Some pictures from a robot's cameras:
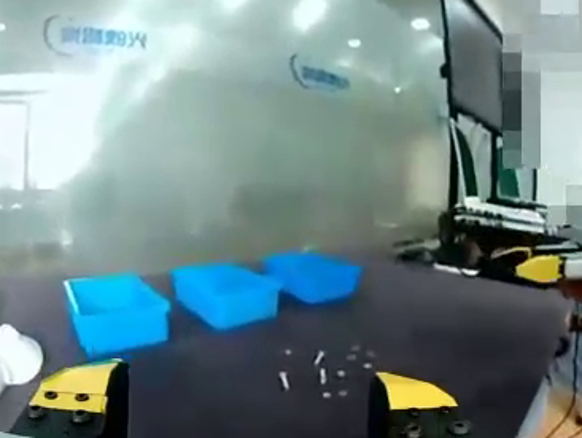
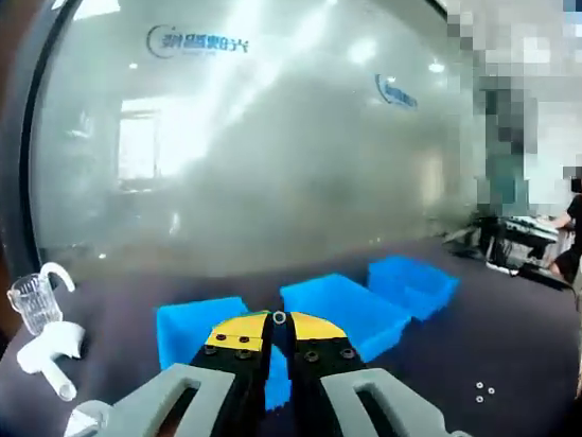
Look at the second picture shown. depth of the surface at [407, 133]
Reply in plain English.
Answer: Somewhere near 66.8 centimetres.
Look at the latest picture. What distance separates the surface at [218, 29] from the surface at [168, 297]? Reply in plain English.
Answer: 57.1 centimetres
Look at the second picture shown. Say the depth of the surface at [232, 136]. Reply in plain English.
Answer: Its depth is about 43.9 centimetres.
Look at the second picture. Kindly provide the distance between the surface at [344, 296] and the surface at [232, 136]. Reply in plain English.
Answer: About 37.9 centimetres.
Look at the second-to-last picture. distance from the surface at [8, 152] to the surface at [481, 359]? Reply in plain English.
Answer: Close to 85.8 centimetres.
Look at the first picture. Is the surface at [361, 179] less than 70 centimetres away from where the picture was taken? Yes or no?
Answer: no
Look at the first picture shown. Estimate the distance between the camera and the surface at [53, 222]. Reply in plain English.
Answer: The depth is 55.7 centimetres.
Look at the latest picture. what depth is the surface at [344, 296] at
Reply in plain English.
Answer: Depth: 36.6 centimetres.
